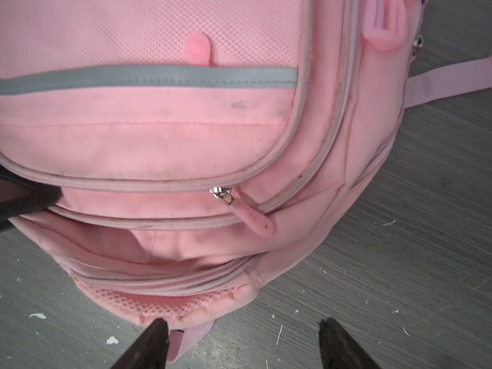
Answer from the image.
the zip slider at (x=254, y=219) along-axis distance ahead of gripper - 42 millimeters
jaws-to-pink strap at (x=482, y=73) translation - 205 millimeters right / 93 millimeters up / 171 millimeters forward
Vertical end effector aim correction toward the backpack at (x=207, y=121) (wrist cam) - up
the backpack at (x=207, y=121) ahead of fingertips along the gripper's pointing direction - 53 millimeters
